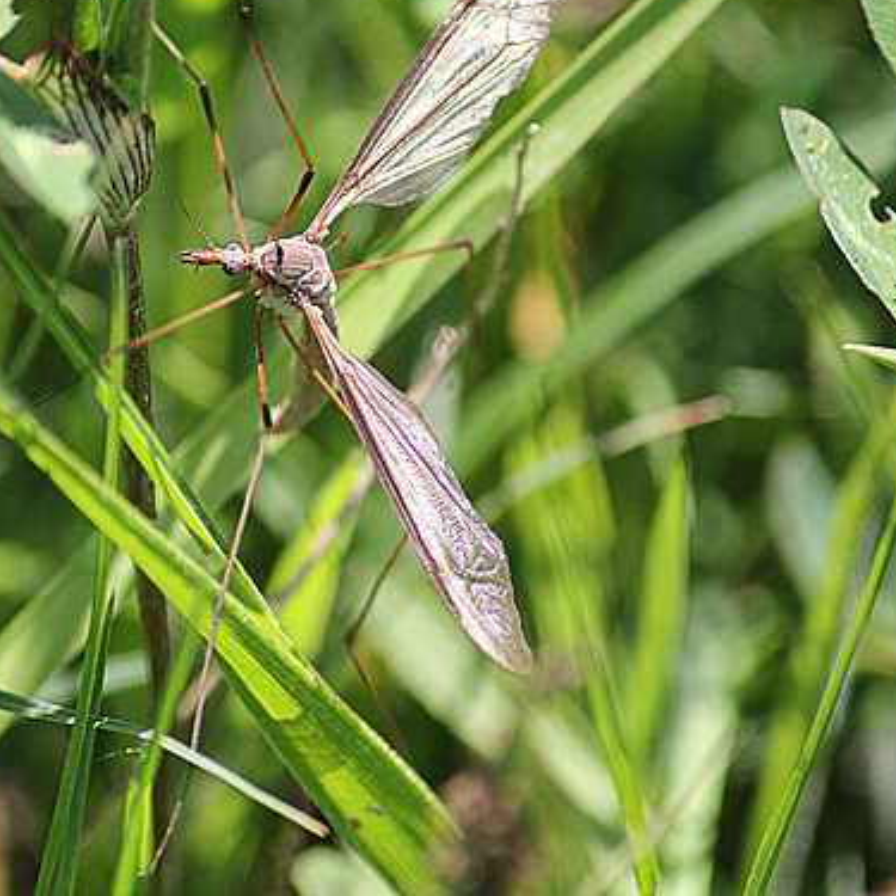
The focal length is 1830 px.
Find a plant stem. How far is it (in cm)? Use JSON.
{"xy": [132, 464], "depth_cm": 9.5}
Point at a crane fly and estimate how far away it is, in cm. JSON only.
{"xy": [402, 175], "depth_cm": 10.1}
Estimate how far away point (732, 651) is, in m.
0.135
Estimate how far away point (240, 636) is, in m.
0.085
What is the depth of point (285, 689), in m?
0.087
